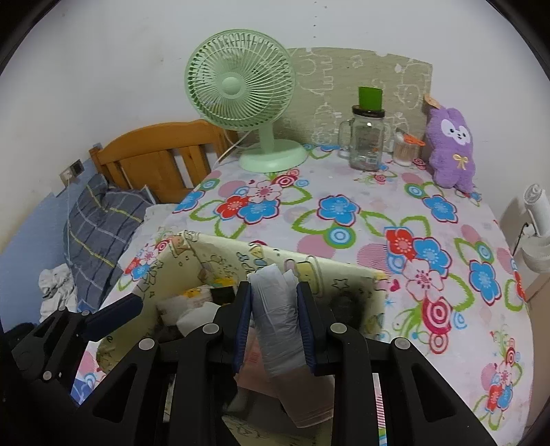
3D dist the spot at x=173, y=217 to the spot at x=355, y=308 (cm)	36.7
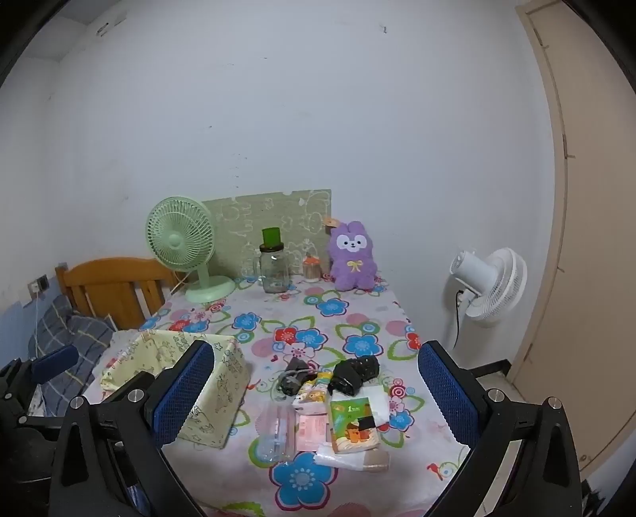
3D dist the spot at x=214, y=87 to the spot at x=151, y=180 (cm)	40.3
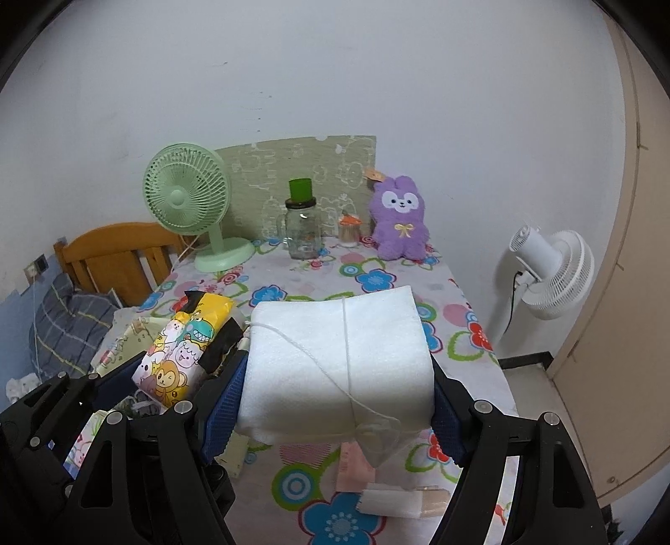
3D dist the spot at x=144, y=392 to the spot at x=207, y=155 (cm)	46.8
